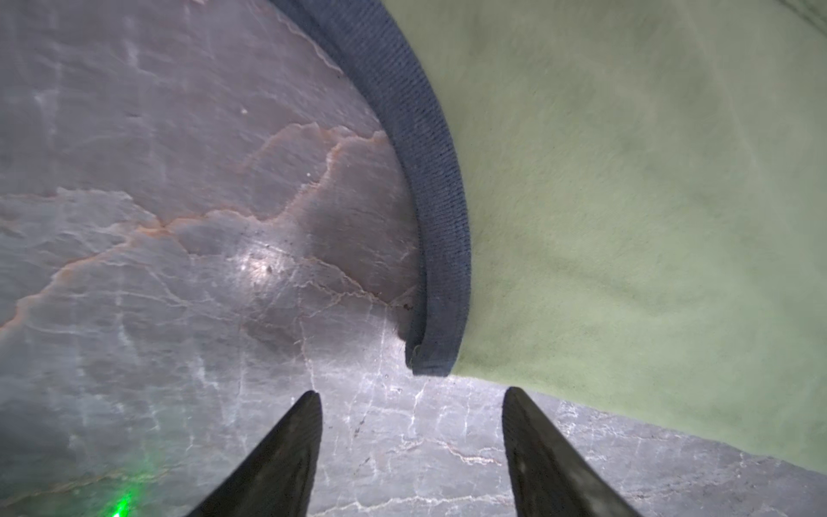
(1) How should the gripper move laterally to back off from the grey trim strap at <351, 27>: to the right or to the left?
Solution: right
(2) To get the green cloth at <638, 119> over to the grey trim strap at <351, 27>, would it have to go right or left in the image?
Solution: left
(3) In this photo, would you say the grey trim strap at <351, 27> is down or up from the green cloth at <638, 119>?
Solution: up
